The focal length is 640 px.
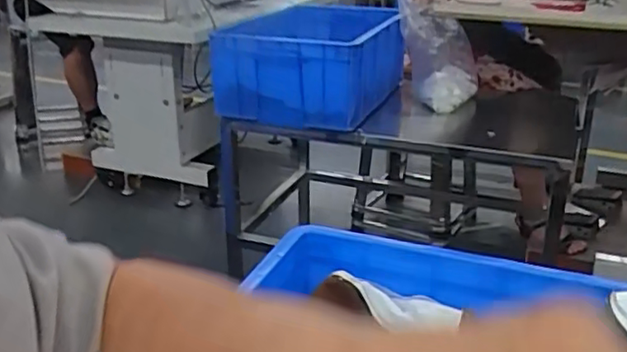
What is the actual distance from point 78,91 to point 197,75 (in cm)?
44.6

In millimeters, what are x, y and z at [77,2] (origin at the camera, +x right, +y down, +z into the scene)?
(-653, -480, 1779)

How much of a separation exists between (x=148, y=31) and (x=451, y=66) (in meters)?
0.84

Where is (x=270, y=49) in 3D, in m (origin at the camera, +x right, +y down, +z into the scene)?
(-0.088, -0.258, 1.299)

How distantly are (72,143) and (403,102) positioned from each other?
1368 millimetres

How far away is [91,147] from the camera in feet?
7.70

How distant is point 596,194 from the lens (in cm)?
223.2

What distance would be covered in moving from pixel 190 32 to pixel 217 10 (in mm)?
170

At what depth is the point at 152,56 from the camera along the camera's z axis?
6.610 feet

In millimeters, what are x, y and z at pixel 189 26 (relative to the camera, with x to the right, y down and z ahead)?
(-343, -413, 1771)

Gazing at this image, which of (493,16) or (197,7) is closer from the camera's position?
(493,16)

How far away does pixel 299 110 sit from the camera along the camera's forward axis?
4.417 feet

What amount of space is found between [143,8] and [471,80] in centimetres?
93.5

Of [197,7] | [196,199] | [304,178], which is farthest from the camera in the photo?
[196,199]

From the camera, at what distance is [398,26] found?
4.942 feet

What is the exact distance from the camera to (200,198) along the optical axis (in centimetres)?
231.5

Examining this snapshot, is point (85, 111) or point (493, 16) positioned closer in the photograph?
point (493, 16)

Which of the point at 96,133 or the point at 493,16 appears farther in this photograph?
the point at 96,133

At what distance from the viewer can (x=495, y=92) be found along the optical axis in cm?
175.2

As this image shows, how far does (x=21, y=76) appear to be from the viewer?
2.49 metres

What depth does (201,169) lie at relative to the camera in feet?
7.19

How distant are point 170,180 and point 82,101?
0.47 m

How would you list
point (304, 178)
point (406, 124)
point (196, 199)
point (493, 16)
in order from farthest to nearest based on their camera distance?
point (196, 199) → point (304, 178) → point (406, 124) → point (493, 16)
